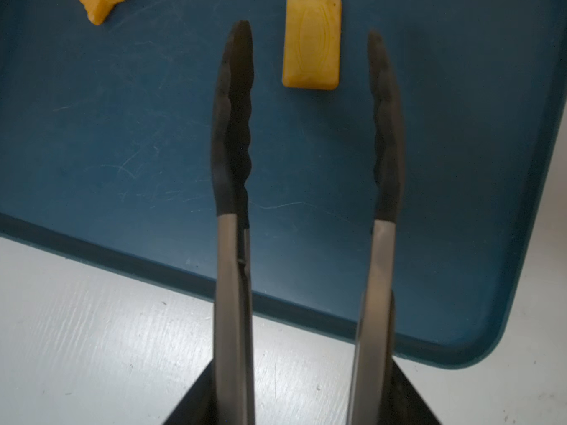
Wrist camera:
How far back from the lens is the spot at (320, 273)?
18.9 centimeters
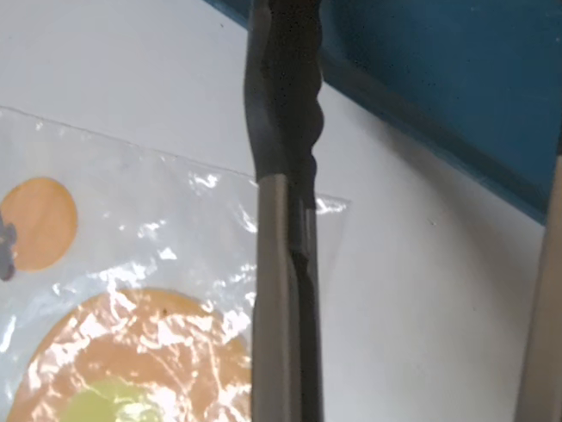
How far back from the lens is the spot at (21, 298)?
20.5 centimeters
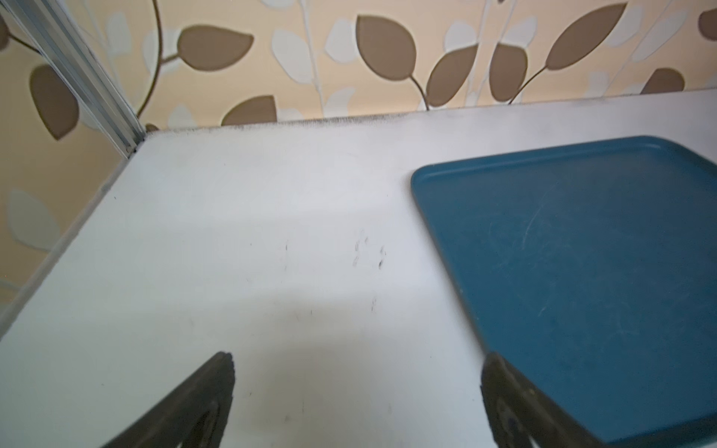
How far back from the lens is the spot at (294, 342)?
19.6 centimeters
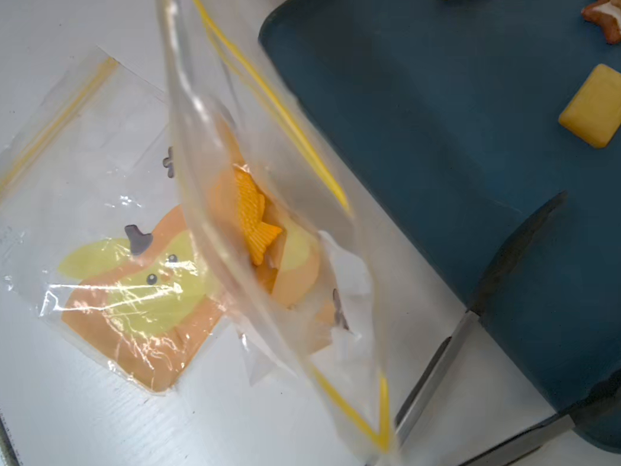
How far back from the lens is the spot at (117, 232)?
29.2 centimeters
